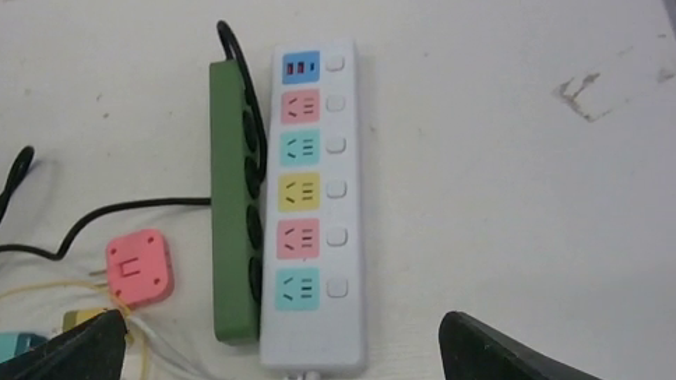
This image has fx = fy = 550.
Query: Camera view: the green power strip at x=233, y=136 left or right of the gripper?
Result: left
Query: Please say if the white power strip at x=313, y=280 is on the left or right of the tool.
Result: right
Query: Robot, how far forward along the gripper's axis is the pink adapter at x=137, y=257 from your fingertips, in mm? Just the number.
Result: 226
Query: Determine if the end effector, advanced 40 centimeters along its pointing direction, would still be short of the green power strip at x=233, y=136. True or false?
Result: false
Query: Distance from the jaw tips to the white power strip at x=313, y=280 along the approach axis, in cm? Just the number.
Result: 18.0
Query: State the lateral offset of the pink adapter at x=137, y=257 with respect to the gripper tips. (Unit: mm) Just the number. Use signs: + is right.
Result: -129
